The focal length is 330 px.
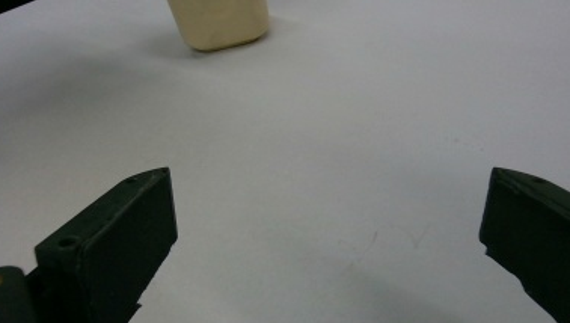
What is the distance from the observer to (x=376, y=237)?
15.2 centimetres

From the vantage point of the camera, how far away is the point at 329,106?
8.81 inches

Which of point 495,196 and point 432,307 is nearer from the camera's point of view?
point 495,196

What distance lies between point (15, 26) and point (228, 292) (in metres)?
0.498

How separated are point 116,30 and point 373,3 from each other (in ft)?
0.941

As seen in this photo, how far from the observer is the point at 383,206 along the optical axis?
16.3 centimetres

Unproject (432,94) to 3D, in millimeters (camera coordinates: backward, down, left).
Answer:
(-216, -45, -99)

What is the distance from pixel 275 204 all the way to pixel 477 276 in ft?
0.321

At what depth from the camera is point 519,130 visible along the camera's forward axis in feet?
0.597

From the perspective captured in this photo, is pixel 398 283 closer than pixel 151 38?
Yes

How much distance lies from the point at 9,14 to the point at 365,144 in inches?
22.08

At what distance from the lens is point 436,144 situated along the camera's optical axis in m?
0.185

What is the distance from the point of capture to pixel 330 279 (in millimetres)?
142

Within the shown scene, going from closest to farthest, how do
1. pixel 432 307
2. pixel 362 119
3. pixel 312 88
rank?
pixel 432 307
pixel 362 119
pixel 312 88

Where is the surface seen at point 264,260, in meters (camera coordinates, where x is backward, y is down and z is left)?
(-0.154, 0.046, 0.009)

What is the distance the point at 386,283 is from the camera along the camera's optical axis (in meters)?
0.137

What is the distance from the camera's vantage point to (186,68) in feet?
0.954

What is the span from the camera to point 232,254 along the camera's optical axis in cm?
15.8

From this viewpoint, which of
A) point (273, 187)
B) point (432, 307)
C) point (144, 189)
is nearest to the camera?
point (144, 189)

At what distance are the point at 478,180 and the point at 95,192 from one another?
0.218 metres

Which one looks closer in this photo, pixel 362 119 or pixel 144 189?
pixel 144 189

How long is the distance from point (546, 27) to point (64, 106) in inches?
15.72

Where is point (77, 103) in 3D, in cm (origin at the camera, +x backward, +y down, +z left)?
(-27.9, -4.9, 17.3)
